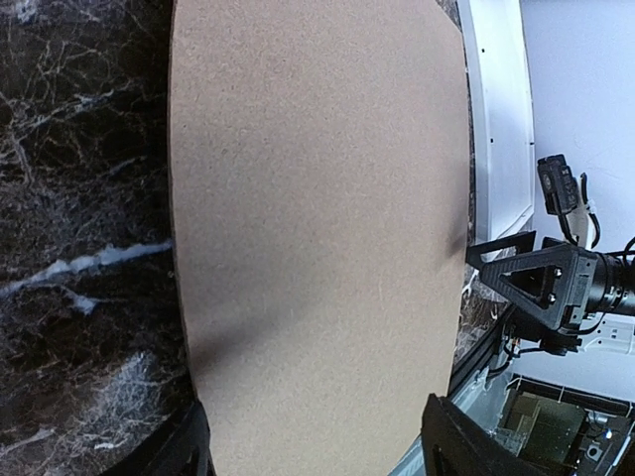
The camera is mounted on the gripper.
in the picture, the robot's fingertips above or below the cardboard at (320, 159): below
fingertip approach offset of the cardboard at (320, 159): 8.3 cm
